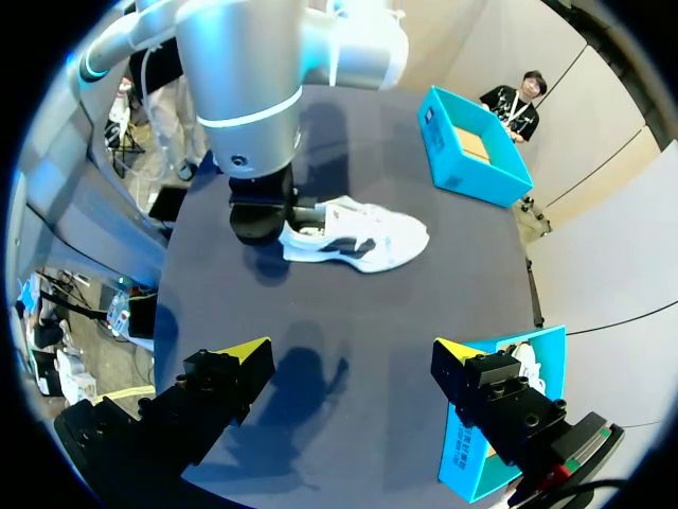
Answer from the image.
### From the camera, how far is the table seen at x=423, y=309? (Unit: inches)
18

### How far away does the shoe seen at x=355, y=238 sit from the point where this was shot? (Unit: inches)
14

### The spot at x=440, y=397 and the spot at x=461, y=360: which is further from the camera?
spot at x=440, y=397

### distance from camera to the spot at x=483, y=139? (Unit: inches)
27

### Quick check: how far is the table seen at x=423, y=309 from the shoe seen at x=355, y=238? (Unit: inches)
8

